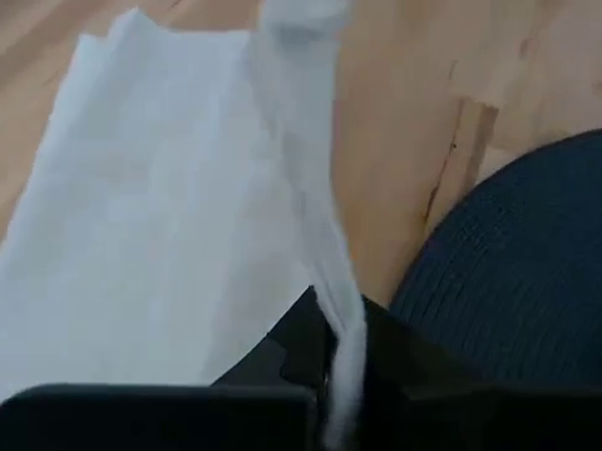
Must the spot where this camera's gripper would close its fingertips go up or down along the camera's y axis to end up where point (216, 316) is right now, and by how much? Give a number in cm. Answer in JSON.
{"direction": "down", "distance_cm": 2.1}

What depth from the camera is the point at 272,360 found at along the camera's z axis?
0.063 m

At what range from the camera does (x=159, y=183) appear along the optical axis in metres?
0.214

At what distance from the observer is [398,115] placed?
238 millimetres

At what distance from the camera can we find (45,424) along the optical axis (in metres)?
0.034

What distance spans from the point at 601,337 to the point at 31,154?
299 millimetres

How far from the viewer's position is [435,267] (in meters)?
0.191

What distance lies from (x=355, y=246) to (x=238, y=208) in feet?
0.201

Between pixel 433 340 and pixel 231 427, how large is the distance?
15.7 cm

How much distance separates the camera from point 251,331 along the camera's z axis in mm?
178

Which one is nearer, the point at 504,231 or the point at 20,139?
the point at 504,231

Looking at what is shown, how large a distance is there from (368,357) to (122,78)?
0.811 feet

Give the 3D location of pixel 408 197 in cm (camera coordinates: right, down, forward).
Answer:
(5.5, -1.5, 21.2)

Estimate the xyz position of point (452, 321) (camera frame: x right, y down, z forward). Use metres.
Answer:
(0.066, 0.042, 0.179)

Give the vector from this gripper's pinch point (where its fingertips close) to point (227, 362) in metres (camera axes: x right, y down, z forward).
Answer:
(-0.039, 0.039, 0.063)

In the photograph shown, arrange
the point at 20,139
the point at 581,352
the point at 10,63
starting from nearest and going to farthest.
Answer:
the point at 581,352 → the point at 20,139 → the point at 10,63

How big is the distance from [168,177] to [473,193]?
0.160 meters

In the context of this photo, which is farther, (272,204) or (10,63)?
(10,63)

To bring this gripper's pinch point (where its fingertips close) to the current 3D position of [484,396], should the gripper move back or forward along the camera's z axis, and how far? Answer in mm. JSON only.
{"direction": "back", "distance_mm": 73}

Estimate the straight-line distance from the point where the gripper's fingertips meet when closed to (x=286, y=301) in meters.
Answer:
0.078

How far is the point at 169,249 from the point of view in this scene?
7.72 inches

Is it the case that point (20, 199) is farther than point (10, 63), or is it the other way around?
point (10, 63)

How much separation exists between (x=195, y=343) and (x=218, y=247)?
0.046 m

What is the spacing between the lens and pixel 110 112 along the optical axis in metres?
0.237

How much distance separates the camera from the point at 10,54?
0.261 m

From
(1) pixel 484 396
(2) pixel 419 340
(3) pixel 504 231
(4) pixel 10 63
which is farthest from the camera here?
(4) pixel 10 63

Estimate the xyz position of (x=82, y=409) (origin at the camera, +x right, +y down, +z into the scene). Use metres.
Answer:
(-0.019, 0.016, 0.034)
